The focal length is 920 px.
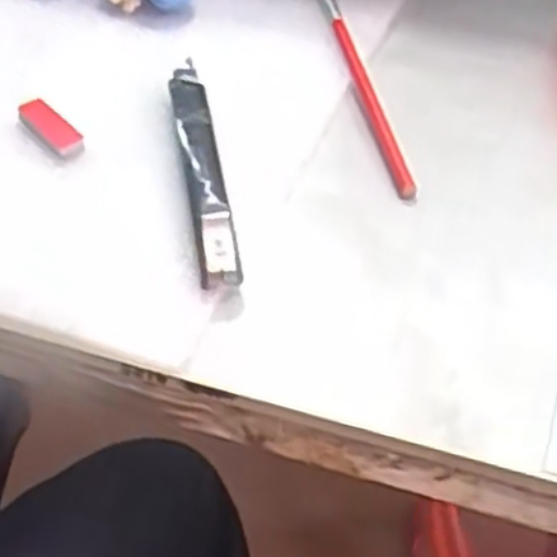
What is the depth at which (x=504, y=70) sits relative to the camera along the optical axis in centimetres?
41.7

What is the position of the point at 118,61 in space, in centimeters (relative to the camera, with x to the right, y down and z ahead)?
(-7.3, -10.0, 42.4)

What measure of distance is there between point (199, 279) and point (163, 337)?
0.090 ft

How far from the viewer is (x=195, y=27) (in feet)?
1.47

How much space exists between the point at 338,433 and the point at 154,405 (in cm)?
6.4

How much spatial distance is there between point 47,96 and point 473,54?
7.81 inches

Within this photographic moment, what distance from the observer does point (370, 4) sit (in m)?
0.46

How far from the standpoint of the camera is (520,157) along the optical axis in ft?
1.22

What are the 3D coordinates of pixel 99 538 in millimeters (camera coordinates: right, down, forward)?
(-98, 143, 532)

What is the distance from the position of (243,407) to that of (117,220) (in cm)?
9.7

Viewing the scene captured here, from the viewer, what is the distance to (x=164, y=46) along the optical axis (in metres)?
0.43

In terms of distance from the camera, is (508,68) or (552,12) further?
(552,12)

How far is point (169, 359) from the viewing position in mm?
302

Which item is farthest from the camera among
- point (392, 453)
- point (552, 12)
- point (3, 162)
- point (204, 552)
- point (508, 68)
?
point (204, 552)

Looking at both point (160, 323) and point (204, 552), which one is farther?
point (204, 552)

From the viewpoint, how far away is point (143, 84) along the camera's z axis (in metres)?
0.41

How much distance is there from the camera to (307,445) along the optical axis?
301 millimetres

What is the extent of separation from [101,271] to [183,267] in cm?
2.9

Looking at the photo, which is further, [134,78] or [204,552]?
[204,552]

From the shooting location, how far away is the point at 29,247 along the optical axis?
340mm

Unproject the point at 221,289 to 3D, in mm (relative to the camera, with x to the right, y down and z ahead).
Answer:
(-19, 3, 320)

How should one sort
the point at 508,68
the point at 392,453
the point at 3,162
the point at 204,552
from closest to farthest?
the point at 392,453
the point at 3,162
the point at 508,68
the point at 204,552
